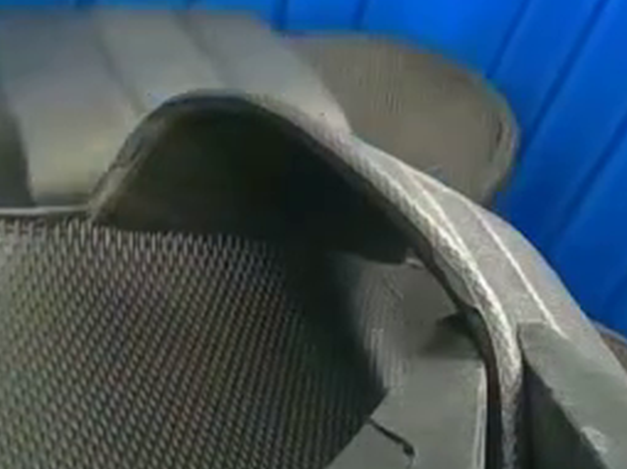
Please report the distance between the lens and the point at (431, 69). I need it in centimetres.
24.7

Please report the distance between the lens and the point at (608, 47). I need it in centimetres.
23.8

Please report the distance between the lens and the point at (620, 89). I need it in centimetres.
23.5

Please report the distance between the lens and the point at (97, 337). I need it in centimetres.
15.9

Please report the distance between the lens and the point at (212, 379). I need it in centimetres.
15.5

